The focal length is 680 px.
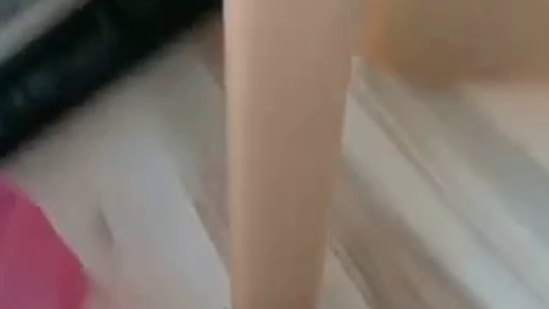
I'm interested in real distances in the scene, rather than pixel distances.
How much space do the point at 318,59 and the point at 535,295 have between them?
0.202 meters

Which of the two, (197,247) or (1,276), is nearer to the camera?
(1,276)

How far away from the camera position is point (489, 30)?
0.330 meters

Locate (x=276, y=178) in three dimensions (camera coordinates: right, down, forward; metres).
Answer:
(0.000, 0.003, 0.082)

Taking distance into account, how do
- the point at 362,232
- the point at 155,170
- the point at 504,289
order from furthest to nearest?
the point at 155,170 → the point at 362,232 → the point at 504,289

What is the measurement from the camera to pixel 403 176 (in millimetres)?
298

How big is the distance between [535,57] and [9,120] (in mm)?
284

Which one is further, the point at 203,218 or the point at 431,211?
the point at 203,218

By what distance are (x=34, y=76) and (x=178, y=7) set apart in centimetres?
10.3

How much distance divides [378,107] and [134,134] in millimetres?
140

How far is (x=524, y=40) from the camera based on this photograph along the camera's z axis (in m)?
0.319

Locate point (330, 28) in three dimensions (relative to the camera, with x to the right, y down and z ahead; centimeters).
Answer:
(0.6, -1.3, 7.4)

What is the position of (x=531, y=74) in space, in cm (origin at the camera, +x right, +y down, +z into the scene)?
(10.8, -3.3, 30.7)

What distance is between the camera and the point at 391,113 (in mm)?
322

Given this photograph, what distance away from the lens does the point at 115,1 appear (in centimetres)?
38.8

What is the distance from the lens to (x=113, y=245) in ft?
1.107

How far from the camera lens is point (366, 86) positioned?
1.110ft

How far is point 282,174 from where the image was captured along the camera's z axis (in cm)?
8.1

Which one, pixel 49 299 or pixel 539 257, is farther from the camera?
pixel 49 299

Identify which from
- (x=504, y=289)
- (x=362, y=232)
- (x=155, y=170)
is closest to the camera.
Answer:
(x=504, y=289)

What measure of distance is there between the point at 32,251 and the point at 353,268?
13.8 centimetres

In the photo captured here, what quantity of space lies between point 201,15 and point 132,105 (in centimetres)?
6.6

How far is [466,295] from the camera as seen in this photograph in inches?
10.04
